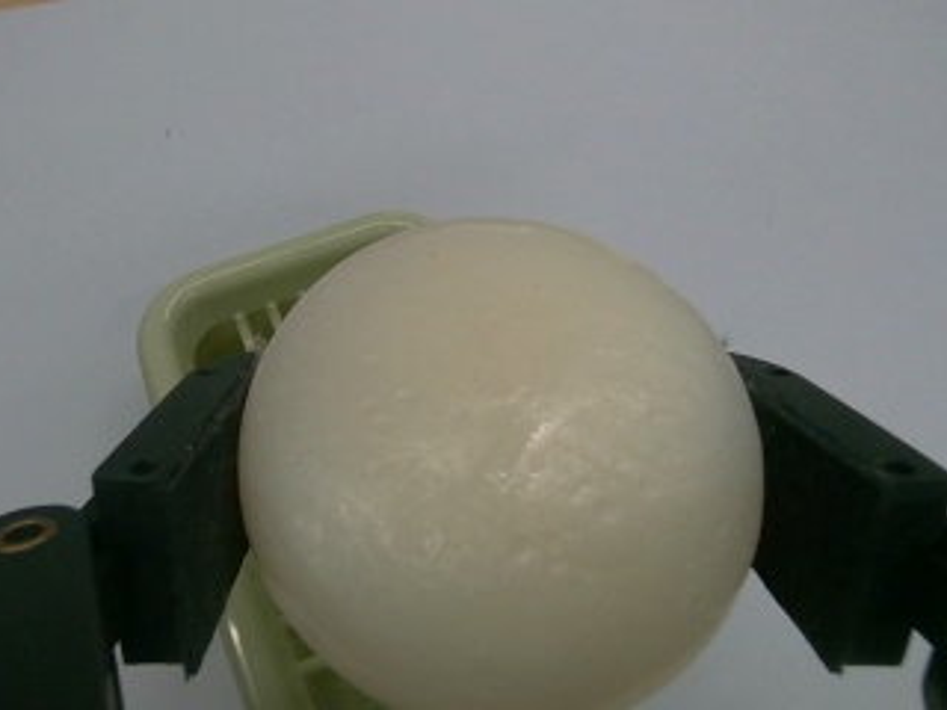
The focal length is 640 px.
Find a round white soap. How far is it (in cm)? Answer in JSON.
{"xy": [504, 457], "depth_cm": 6.7}
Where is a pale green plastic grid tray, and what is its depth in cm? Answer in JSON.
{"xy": [211, 318], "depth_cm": 16.1}
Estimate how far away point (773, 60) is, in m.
0.263
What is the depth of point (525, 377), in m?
0.070
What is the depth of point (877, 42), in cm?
27.3
